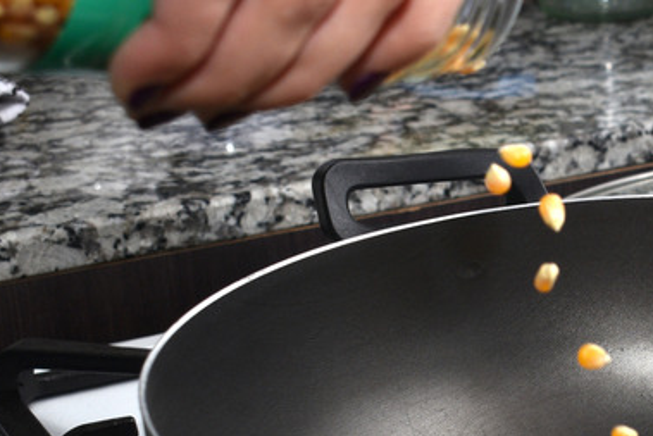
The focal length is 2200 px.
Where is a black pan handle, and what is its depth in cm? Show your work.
Pixel: (405, 174)
Opposite edges: (314, 193), (533, 166)
Span in the image = sqrt((533 - 314)^2 + (193 - 166)^2) = 221 px
Physical span ≈ 8.3 cm
Distance from the camera = focal length * physical span / span in the image = 2200 * 8.3 / 221 = 82.6 cm
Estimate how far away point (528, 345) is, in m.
0.85
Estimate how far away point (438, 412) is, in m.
0.83
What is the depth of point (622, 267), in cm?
85.1
